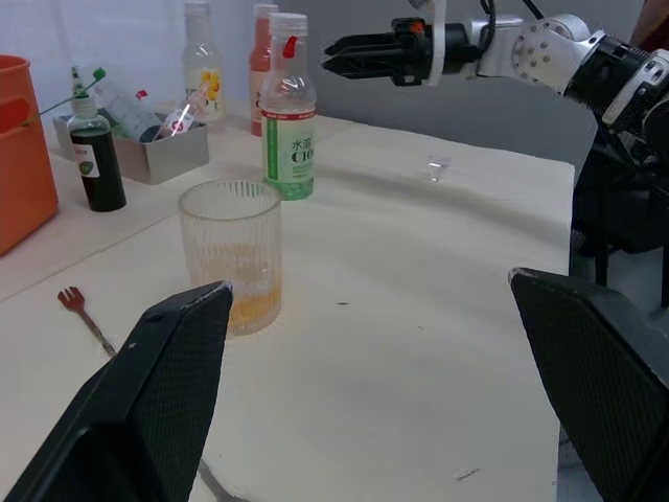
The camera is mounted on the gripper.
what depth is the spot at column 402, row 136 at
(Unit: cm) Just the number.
74.6
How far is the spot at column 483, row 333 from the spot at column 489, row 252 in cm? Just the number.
12.8
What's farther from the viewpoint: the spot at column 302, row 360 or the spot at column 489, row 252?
spot at column 489, row 252
